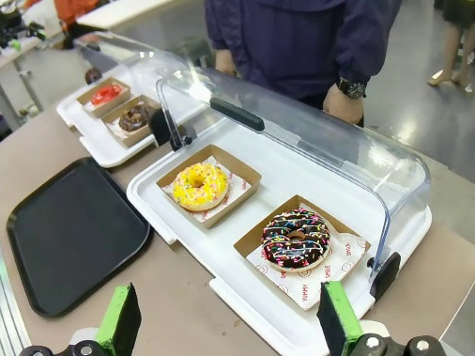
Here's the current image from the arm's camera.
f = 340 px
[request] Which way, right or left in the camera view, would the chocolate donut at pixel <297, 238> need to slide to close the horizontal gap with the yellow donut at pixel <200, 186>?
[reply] left
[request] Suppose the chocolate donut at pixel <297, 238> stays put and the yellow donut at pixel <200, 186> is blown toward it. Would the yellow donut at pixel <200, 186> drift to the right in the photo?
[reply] yes
